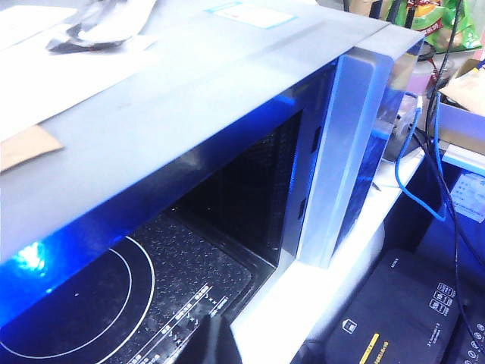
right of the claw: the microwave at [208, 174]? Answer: No.
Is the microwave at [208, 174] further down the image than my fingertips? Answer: No.
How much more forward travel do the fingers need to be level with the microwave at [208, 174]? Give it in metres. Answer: 0.081 m.
